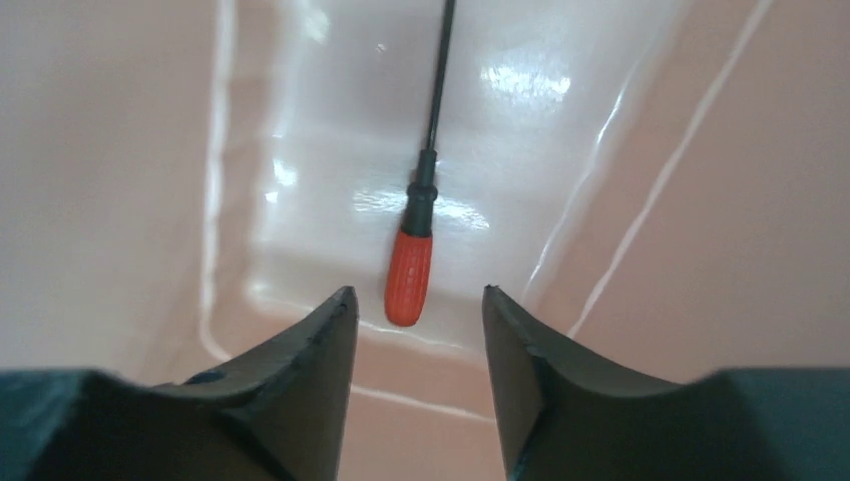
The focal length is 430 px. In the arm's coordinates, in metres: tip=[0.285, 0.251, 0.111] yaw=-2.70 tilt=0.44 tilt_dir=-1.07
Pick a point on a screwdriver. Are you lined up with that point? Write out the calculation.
Screwdriver: pixel (410, 271)
Spot straight below the gripper: (428, 208)
Error right in the image ≈ -0.010 m
Error up in the image ≈ -0.035 m
Image right, in the arm's axes = (cos(yaw), sin(yaw)) = (cos(-2.70), sin(-2.70)) = (-0.904, -0.427)
Image up, in the arm's axes = (-sin(yaw), cos(yaw)) = (0.427, -0.904)
Move = error right · image right + error up · image up = -0.010 · (-0.904, -0.427) + (-0.035) · (0.427, -0.904) = (-0.006, 0.036) m
New position = tip + move = (0.285, 0.251) + (-0.006, 0.036) = (0.279, 0.287) m
Distance to move = √((-0.006)² + 0.036²) = 0.036 m
Lined up (within 0.02 m)? 0.036 ≥ 0.02, so no
